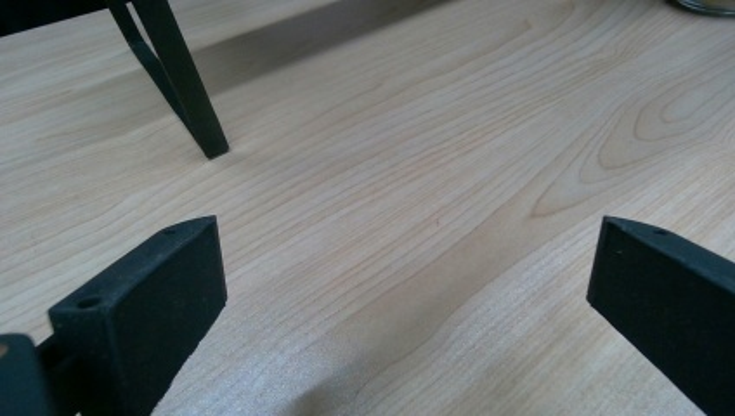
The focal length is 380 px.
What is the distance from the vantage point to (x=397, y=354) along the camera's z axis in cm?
10.2

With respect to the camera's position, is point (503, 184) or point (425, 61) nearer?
point (503, 184)

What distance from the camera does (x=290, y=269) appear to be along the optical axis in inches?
4.91

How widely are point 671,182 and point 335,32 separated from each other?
221mm

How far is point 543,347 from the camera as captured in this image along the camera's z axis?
0.323 feet

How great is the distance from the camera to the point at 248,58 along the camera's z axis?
250 millimetres

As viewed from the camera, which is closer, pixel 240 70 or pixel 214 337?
pixel 214 337

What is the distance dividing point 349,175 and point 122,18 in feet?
0.760

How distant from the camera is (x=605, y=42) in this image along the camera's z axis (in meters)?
0.213

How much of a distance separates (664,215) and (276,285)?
0.130 m

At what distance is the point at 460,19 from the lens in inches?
10.12

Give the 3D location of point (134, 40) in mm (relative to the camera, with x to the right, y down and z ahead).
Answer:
(-170, -122, 271)

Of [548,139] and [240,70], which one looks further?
[240,70]

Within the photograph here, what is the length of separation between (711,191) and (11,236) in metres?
0.263

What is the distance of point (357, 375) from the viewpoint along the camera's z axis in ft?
0.325

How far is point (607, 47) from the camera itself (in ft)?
0.683

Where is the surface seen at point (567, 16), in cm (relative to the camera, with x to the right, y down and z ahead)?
(13.0, -12.5, 24.3)

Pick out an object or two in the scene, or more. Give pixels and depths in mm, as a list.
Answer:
- shelf leg (179,78): 146 mm
